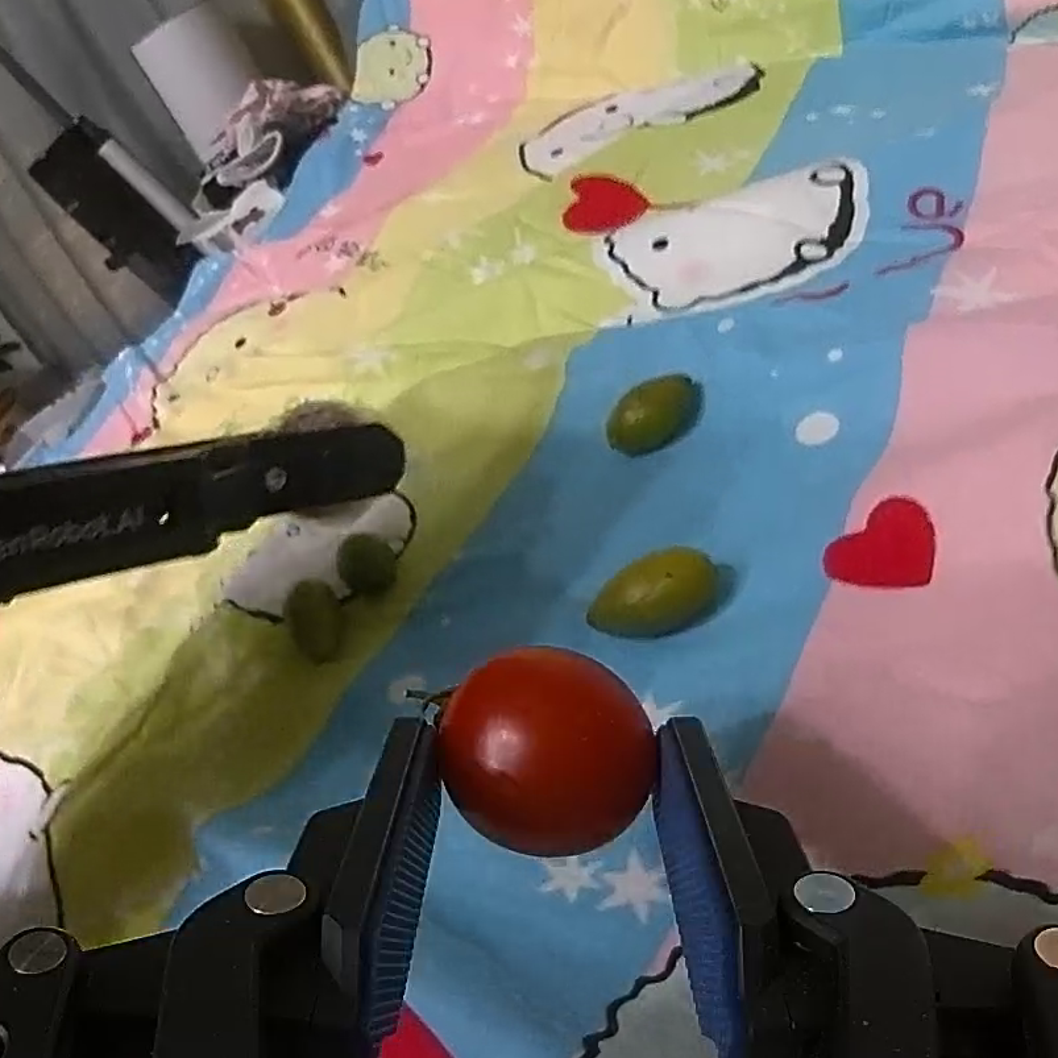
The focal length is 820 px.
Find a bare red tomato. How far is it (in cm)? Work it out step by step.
Position in the image: (547, 756)
Edges: (469, 675), (623, 829)
Apparent size = √((623 - 469)² + (829 - 675)²) = 218 px
Physical size ≈ 3.2 cm
Distance from the camera = focal length · physical size / apparent size = 820 · 3.2 / 218 = 12.0 cm
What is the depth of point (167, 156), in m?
1.39
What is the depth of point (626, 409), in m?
0.25
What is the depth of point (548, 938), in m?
0.15
